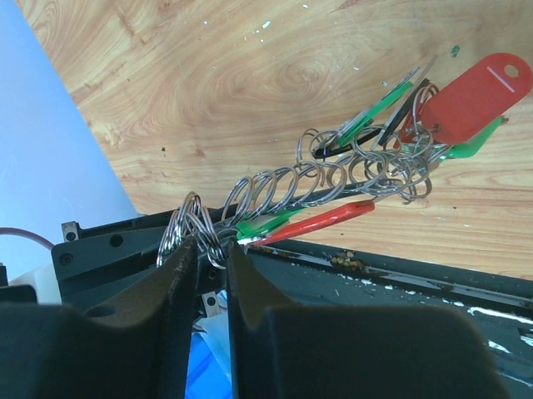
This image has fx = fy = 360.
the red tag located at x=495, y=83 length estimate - 46 mm
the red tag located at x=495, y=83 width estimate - 23 mm
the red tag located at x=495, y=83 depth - 143 mm
